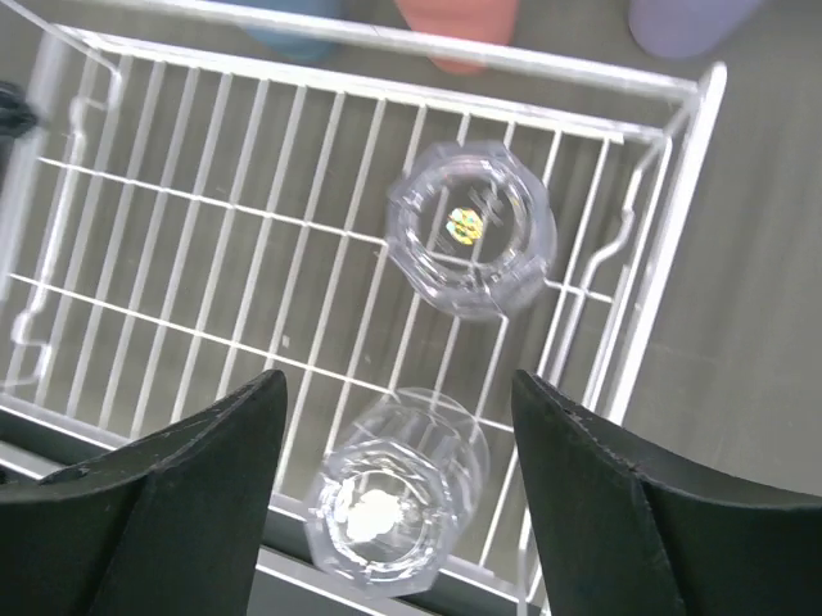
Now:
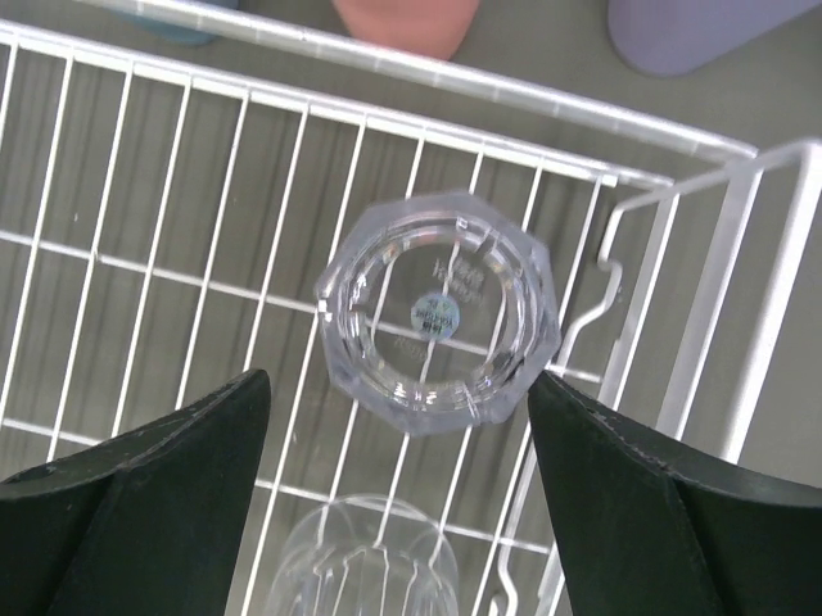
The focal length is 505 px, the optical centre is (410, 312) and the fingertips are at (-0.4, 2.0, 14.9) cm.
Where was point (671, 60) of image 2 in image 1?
[678, 47]
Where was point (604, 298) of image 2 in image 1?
[617, 238]
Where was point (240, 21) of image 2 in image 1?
[338, 27]
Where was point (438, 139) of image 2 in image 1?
[480, 112]
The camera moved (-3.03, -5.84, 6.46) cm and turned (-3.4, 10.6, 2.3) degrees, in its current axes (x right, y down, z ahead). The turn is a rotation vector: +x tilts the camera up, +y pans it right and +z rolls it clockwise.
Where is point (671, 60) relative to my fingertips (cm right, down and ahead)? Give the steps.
Same point in image 1: (678, 47)
Lens distortion: small
Without the rotation = (678, 47) rotated by (3.4, -10.6, -2.3) degrees = (564, 21)
Parallax in x = 564 - 671 = -107 px
Pixels from centre = 564 - 410 = 154 px
Depth = (focal length * move right - pixels from centre * move ahead) / parallax = (505 * (-3.03) - 154 * 6.46) / (-107) = (-1530.15 - 994.84) / (-107) = -2524.99 / (-107) = 23.6 cm
Right of the camera ≈ 12.3 cm
Down from the camera ≈ -11.9 cm
Offset = (right, down, depth) - fingertips = (12.3, -11.9, 23.6) - (-0.4, 2.0, 14.9) = (12.7, -13.9, 8.7) cm
Is that point where the fingertips would close? no
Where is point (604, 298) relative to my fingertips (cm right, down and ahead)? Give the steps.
Same point in image 1: (617, 238)
Lens distortion: small
Without the rotation = (617, 238) rotated by (3.4, -10.6, -2.3) degrees = (513, 206)
Parallax in y = 206 - 298 = -92 px
Pixels from centre = 206 - 312 = -106 px
Depth = (focal length * move down - pixels from centre * move ahead) / parallax = (505 * (-5.84) - (-106) * 6.46) / (-92) = (-2949.2 - (-684.76)) / (-92) = -2264.44 / (-92) = 24.6 cm
Right of the camera = (x - centre x) * depth / focal length = (604 - 410) * 24.6 / 505 = 9.5 cm
Down from the camera = (y - centre y) * depth / focal length = (298 - 312) * 24.6 / 505 = -0.7 cm
Offset = (right, down, depth) - fingertips = (9.5, -0.7, 24.6) - (-0.4, 2.0, 14.9) = (9.9, -2.7, 9.7) cm
Is that point where the fingertips would close? no
